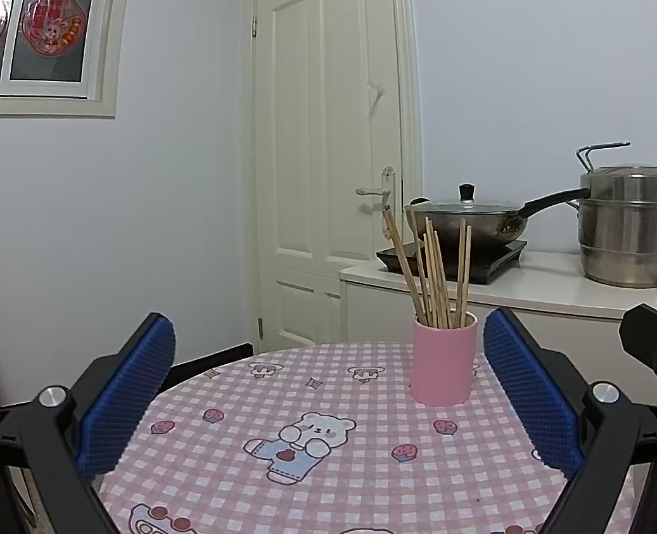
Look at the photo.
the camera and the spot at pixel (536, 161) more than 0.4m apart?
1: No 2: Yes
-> 2
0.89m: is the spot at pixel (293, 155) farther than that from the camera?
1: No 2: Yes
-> 2
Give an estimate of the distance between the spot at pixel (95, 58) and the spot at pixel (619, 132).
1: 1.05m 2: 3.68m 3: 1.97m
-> 3
